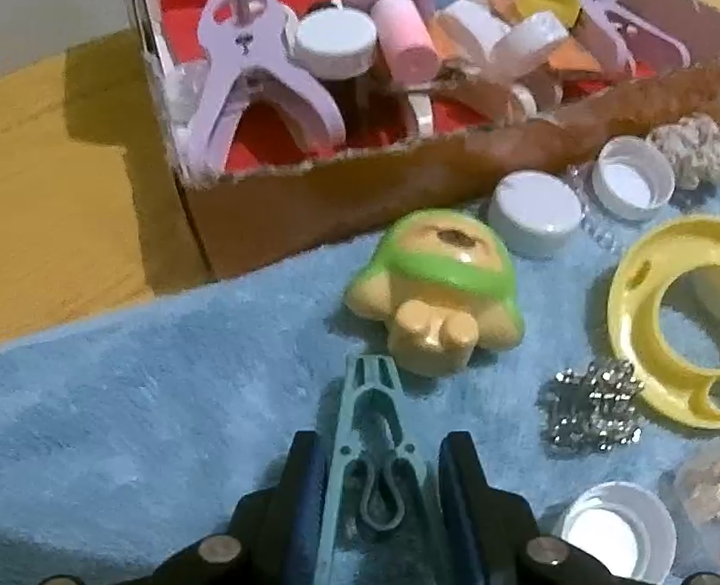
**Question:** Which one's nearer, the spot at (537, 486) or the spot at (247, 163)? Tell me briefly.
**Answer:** The spot at (537, 486) is nearer the lens.

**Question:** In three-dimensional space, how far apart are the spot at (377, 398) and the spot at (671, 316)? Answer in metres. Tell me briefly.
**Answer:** About 0.108 metres, straight-line.

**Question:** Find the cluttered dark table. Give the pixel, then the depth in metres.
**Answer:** I can't tell, because I don't see any cluttered dark table.

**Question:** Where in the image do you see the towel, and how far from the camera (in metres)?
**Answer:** (26, 448), 0.138 metres

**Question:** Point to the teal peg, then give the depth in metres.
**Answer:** (375, 457), 0.128 metres

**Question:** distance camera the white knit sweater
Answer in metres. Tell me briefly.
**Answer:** This image doesn't seem to have a white knit sweater in it.

